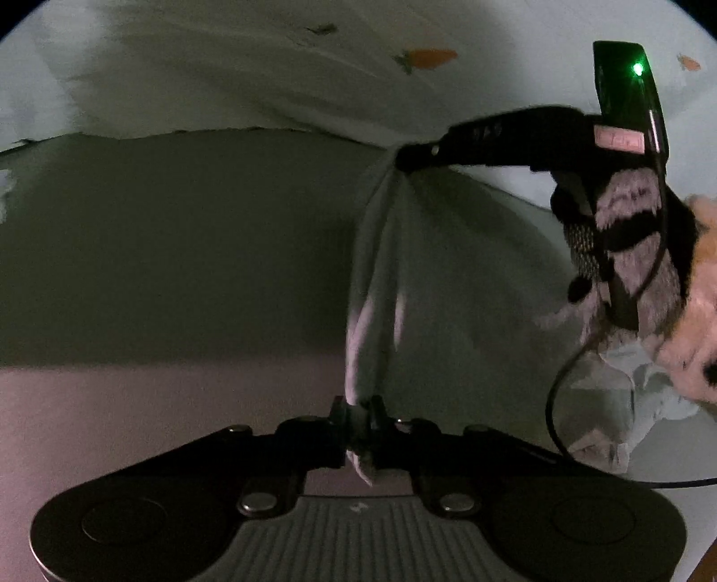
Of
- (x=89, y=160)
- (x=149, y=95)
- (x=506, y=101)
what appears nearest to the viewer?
(x=89, y=160)

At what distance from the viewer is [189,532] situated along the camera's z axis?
47 mm

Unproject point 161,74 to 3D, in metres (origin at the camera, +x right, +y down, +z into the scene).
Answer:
(-0.242, -0.304, 0.277)

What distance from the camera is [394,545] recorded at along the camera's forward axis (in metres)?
0.049

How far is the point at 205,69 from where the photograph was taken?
289 mm

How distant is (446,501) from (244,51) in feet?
1.422

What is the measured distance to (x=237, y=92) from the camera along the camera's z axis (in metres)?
0.329

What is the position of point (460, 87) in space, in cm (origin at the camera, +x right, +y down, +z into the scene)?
(13.4, -30.9, 35.3)

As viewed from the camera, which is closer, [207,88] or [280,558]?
[280,558]

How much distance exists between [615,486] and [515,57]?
50.5 centimetres

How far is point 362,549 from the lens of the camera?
0.157 feet

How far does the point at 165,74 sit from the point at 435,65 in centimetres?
33.5

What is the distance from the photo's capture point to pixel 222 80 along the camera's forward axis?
30.9 centimetres

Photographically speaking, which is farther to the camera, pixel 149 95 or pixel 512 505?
pixel 149 95

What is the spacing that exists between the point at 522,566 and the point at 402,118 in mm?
443

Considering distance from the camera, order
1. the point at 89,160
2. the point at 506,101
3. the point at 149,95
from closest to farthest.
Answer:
the point at 89,160, the point at 149,95, the point at 506,101

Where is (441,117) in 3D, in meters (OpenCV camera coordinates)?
(0.109, -0.269, 0.376)

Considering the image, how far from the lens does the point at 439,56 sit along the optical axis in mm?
309

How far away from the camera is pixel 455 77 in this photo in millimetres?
339

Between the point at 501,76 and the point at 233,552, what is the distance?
531mm

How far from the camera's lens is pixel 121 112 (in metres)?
0.270

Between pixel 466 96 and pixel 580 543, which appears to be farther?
pixel 466 96

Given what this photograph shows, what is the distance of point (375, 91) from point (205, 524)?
426mm
